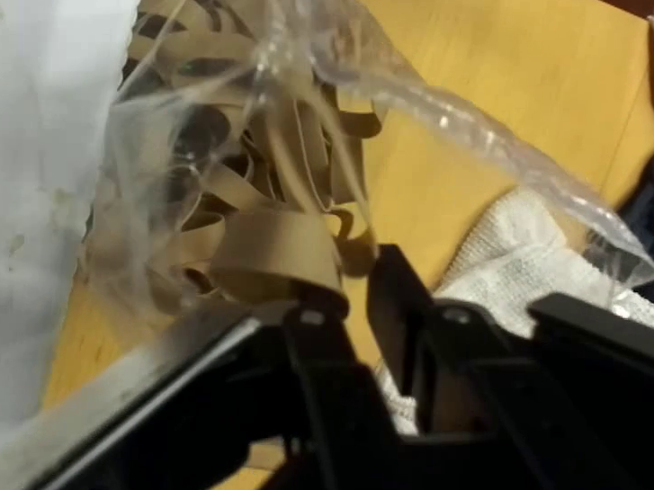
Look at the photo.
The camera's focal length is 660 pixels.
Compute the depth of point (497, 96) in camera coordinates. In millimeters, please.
Maybe 507 millimeters.
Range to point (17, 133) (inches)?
Close to 6.9 inches.
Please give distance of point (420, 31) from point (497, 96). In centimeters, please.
approx 9.3 centimeters
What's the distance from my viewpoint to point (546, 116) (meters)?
About 0.545 meters.
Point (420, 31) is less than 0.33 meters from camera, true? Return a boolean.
False
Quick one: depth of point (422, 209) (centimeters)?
50.3 centimeters, roughly.
